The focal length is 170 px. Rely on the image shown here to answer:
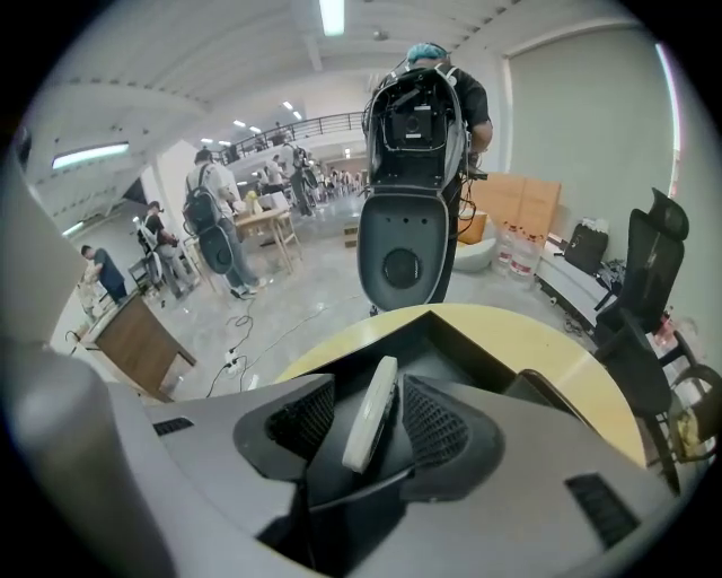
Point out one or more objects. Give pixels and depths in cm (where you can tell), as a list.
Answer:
- white remote control [371, 430]
- black square container [457, 340]: 20.6 cm

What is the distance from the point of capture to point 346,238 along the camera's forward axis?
285.7 cm

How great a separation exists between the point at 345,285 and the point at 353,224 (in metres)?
1.85

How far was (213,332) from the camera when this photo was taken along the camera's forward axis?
4.902 feet

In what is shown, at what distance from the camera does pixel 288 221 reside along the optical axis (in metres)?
2.19

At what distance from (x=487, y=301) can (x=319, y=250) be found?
252.7 cm

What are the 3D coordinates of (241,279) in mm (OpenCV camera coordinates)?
(-1513, -170, 1853)

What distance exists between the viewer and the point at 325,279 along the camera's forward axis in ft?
6.78

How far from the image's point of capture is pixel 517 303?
130.1cm

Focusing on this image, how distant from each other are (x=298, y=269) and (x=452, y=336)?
2.44 m

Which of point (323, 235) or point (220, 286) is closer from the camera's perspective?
point (220, 286)

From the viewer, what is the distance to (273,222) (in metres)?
1.79

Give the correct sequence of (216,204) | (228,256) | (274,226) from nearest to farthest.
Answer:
(216,204) < (228,256) < (274,226)

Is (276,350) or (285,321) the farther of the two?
(285,321)

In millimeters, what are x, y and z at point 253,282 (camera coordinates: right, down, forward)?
(-1432, -133, 1980)

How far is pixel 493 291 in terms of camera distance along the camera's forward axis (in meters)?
1.46

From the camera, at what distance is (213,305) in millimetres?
1903

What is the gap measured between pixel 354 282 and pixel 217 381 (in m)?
1.64
